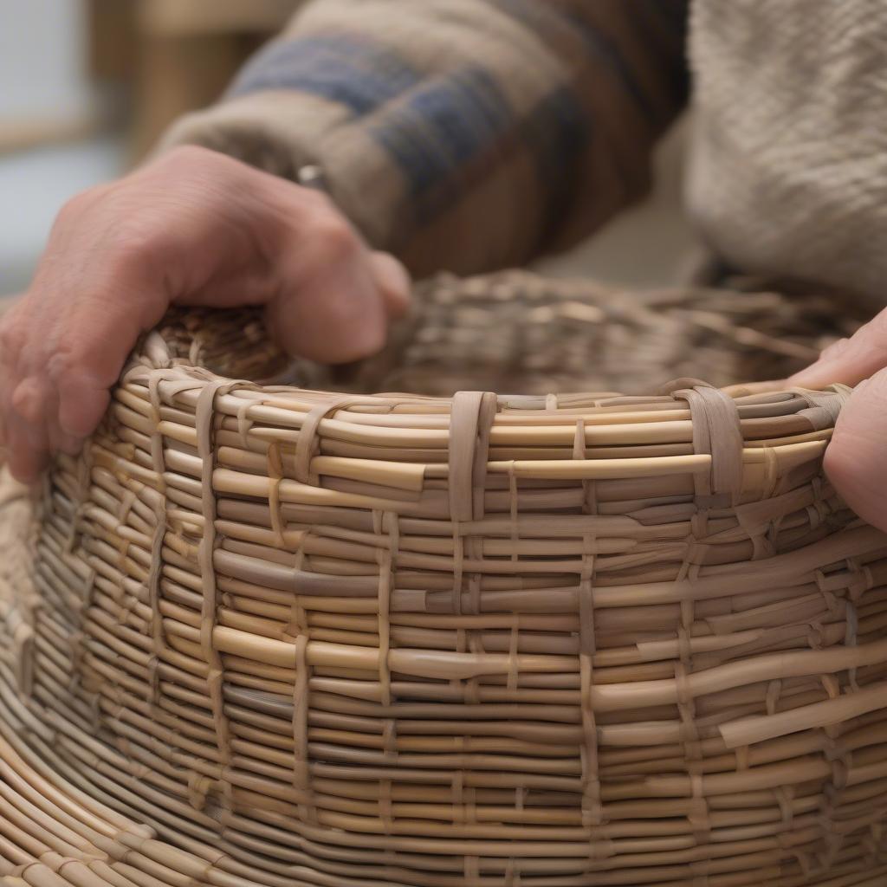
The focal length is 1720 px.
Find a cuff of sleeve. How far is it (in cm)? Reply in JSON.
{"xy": [298, 147], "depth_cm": 62.1}
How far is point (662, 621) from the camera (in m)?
0.439
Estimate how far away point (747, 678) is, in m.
0.440
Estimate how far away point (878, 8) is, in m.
0.558
